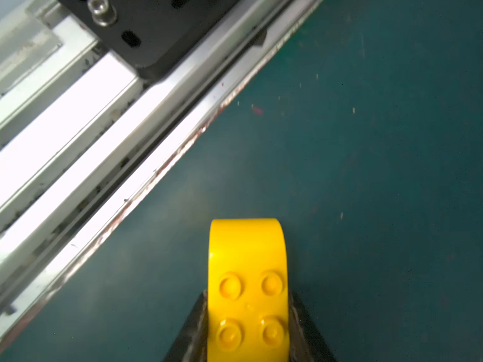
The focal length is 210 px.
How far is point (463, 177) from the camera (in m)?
0.122
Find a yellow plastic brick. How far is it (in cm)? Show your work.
Position in the image: (247, 341)
Endpoints: (207, 298), (287, 298)
Span in pixels = 287 − 207 = 80 px
Real span ≈ 3.0 cm
Distance from the camera = focal length × real span / span in pixels = 210 × 3.0 / 80 = 7.9 cm
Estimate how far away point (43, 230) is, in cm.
10.1
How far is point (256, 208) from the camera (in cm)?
11.1
